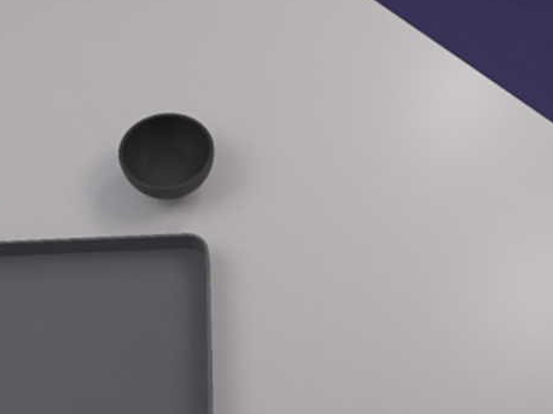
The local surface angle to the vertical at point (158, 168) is 90 deg.
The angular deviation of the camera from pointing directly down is 33 deg.
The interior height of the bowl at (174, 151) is 4.0 cm.
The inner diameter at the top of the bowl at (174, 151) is 8.7 cm.
